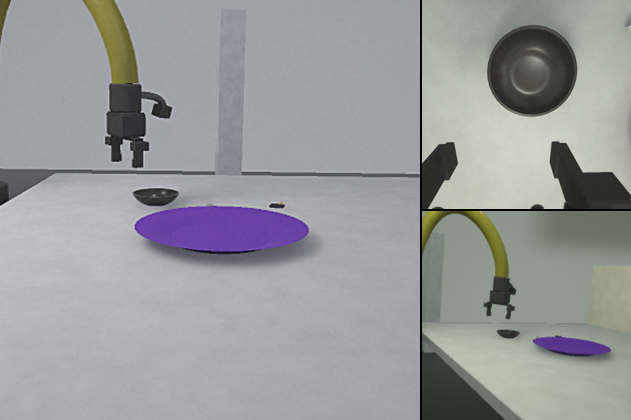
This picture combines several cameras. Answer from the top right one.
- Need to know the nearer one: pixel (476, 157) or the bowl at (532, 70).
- the bowl at (532, 70)
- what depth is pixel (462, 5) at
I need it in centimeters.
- 13.9cm
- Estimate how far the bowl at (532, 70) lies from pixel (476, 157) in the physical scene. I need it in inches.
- 5.9in
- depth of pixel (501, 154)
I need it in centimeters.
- 20.1cm
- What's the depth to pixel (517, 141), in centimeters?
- 19.5cm
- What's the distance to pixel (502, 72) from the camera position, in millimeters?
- 155mm
